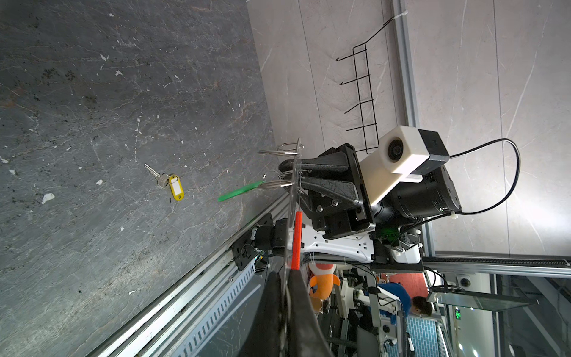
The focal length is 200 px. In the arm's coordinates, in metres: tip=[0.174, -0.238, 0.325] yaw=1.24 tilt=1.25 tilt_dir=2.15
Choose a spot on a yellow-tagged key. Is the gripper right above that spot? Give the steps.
Yellow-tagged key: pixel (175, 185)
Where the gripper would land: (41, 269)
Error right in the picture ≈ 0.133 m
Error up in the picture ≈ 0.132 m
Picture right, in the arm's axes = (cos(yaw), sin(yaw)) = (cos(1.24), sin(1.24)) = (0.325, 0.946)
Picture up, in the arm's axes = (-sin(yaw), cos(yaw)) = (-0.946, 0.325)
Move = error right * picture right + error up * picture up = 0.133 * (0.325, 0.946) + 0.132 * (-0.946, 0.325) = (-0.082, 0.169) m
New position = tip + move = (0.174, -0.238) + (-0.082, 0.169) = (0.092, -0.069) m
Length of the move = sqrt((-0.082)^2 + 0.169^2) = 0.188 m
Lined up (within 0.02 m)? 0.188 >= 0.02, so no
